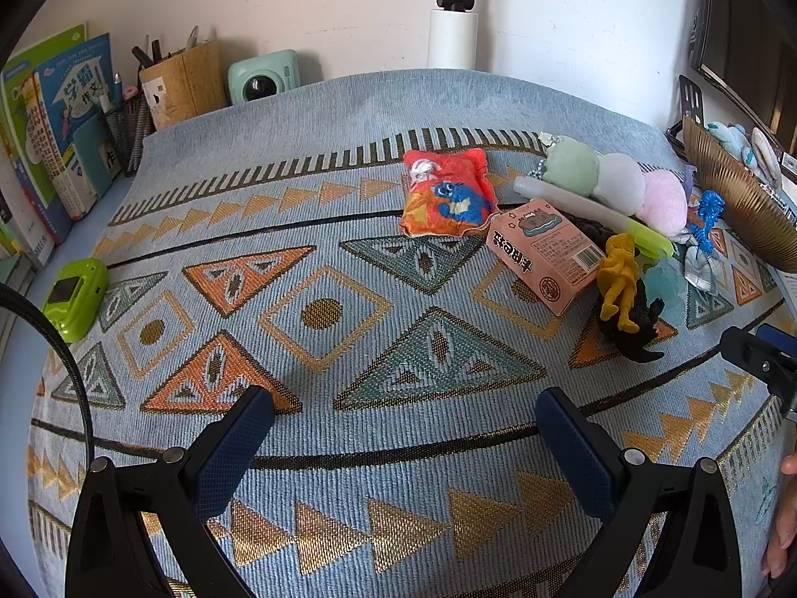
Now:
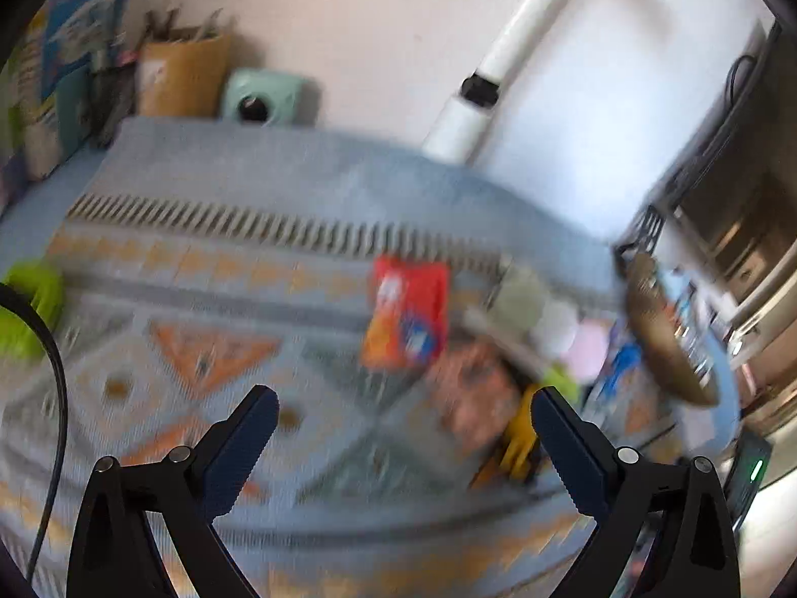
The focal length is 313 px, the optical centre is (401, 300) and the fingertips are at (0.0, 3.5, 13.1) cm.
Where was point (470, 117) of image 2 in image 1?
[459, 22]
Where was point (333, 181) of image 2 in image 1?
[351, 115]
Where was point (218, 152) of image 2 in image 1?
[235, 131]
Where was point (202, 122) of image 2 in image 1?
[214, 112]
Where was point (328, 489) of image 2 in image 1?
[375, 387]
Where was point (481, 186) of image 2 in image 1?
[500, 84]
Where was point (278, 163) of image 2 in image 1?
[293, 117]
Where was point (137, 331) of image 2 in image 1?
[170, 282]
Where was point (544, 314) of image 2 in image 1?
[602, 169]
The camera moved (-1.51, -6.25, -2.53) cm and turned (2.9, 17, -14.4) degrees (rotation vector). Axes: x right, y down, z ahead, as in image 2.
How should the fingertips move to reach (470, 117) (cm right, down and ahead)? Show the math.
Same point in image 1: (459, 22)
Lens distortion: too large to triangulate
Depth ≈ 24.3 cm
Right of the camera ≈ 6.2 cm
Down from the camera ≈ -16.5 cm
Offset = (right, down, depth) − fingertips = (6.2, -16.5, 24.3) − (0.0, 3.5, 13.1) = (6.2, -20.0, 11.2) cm
Between the fingers? no
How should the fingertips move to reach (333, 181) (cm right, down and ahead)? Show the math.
Same point in image 1: (351, 115)
Lens distortion: too large to triangulate
Depth ≈ 25.5 cm
Right of the camera ≈ -5.9 cm
Down from the camera ≈ -10.3 cm
Offset = (right, down, depth) − fingertips = (-5.9, -10.3, 25.5) − (0.0, 3.5, 13.1) = (-5.9, -13.8, 12.4) cm
Between the fingers? no
